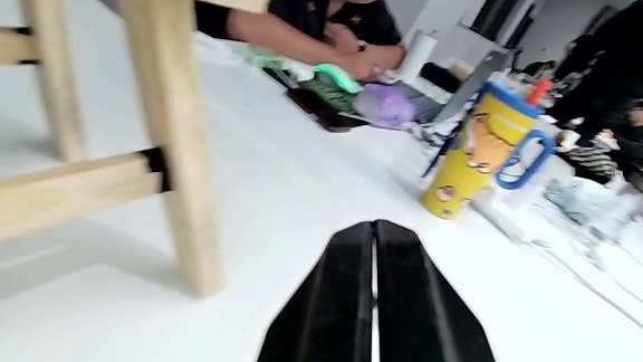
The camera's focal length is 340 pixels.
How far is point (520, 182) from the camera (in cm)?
52.0
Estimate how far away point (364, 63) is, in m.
0.949
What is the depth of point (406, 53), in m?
1.268
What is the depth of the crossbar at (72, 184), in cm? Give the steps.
Real span ≈ 2.4 cm
Edge pixels: (67, 165), (83, 217)
Span in the image = √((83 − 67)² + (217 − 165)²) = 54 px
Distance from the camera = focal length × real span ÷ span in the image = 340 × 2.4 ÷ 54 = 15.1 cm
